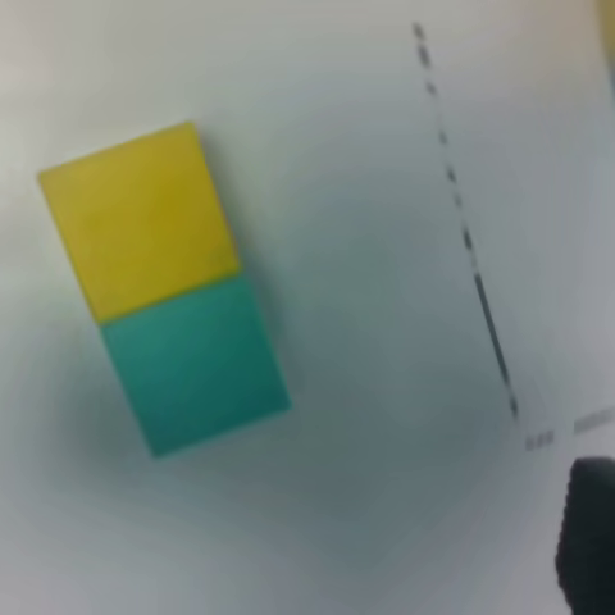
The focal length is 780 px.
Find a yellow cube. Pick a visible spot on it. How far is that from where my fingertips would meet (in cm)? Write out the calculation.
Where the fingertips would meet: at (223, 502), depth ≈ 12.0 cm
Yellow cube: at (135, 205), depth ≈ 21.8 cm
Ahead = object depth - fingertip depth = 21.8 - 12.0 = 9.8 cm
Right of the fingertips ≈ -2.3 cm
Down from the fingertips ≈ -5.9 cm
Straight-line distance = sqrt(ahead^2 + right^2 + down^2) = sqrt(9.8^2 + (-2.3)^2 + (-5.9)^2) = 11.7 cm
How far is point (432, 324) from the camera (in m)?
0.27
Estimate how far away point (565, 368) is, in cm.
28.0
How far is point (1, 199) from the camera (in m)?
0.24
